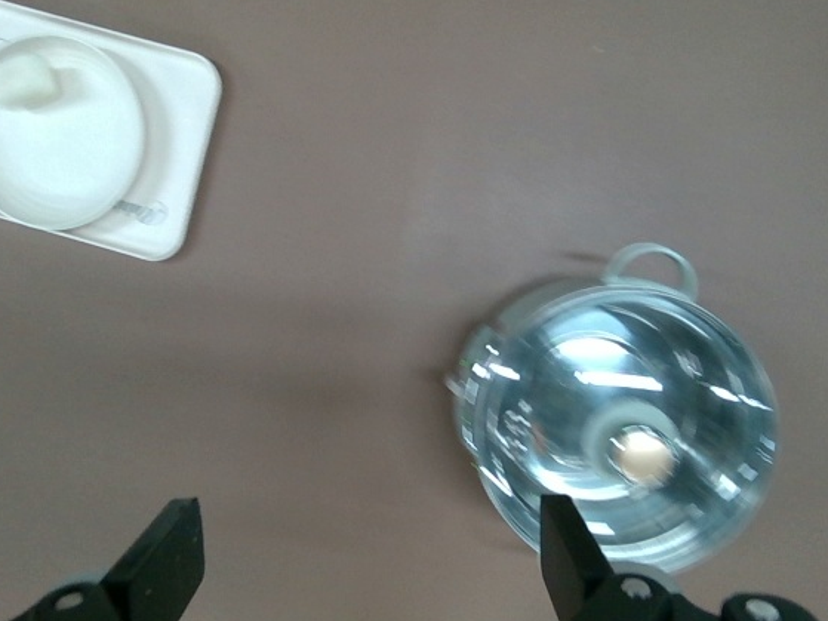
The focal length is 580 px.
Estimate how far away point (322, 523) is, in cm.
62.5
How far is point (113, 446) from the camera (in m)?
0.630
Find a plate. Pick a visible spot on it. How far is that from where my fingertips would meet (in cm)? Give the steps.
Where the fingertips would meet: at (371, 506), depth ≈ 16.4 cm
Plate: at (52, 116), depth ≈ 60.3 cm
Ahead = object depth - fingertip depth = 60.3 - 16.4 = 43.9 cm
Right of the fingertips ≈ -36.8 cm
Down from the fingertips ≈ -25.2 cm
Total distance = √(ahead² + right² + down²) = √(43.9² + (-36.8)² + (-25.2)²) = 62.6 cm
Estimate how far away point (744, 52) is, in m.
0.567
